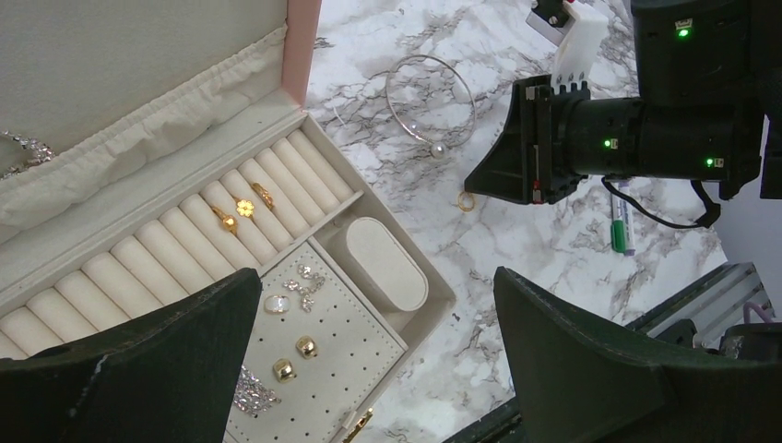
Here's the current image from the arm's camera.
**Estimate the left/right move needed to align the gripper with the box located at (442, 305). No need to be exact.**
Right: 4cm

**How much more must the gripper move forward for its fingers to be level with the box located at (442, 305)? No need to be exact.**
Approximately 5cm

